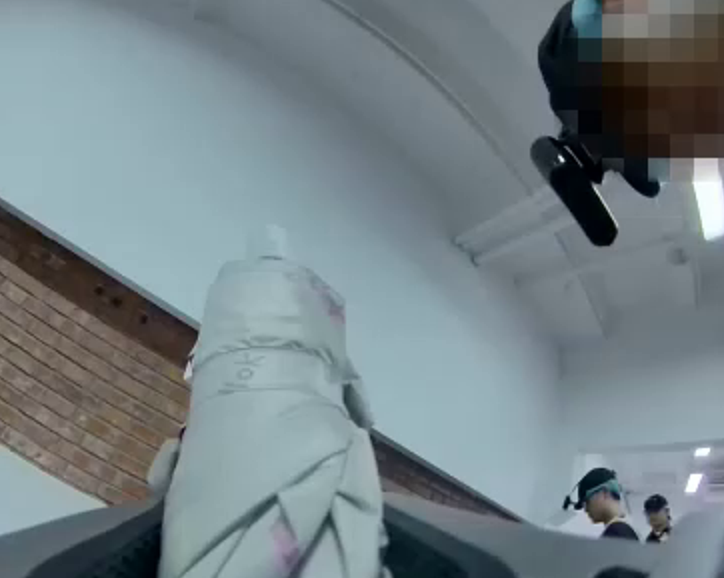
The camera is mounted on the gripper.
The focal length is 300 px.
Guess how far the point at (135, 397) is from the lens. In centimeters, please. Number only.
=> 76.6
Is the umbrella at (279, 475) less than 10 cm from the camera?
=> yep
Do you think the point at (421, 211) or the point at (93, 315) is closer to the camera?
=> point at (93, 315)
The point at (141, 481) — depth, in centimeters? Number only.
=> 67.3
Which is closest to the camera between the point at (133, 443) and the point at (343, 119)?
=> point at (133, 443)
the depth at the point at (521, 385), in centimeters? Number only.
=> 222.8
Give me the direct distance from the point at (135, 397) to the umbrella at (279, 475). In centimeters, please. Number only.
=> 104.6
